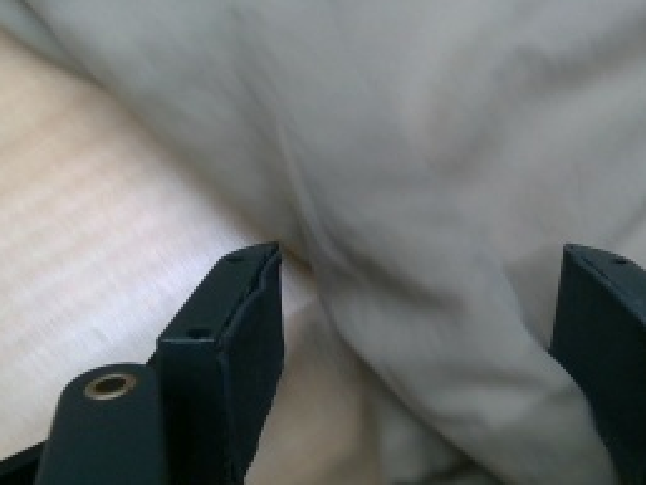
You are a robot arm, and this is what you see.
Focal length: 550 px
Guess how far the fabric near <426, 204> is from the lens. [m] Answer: 0.100 metres
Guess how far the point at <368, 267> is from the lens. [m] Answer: 0.097 metres
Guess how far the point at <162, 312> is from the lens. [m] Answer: 0.118 metres
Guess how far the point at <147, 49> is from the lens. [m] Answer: 0.118 metres
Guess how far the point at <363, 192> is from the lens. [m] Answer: 0.100 metres
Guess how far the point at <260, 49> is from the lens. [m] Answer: 0.116 metres
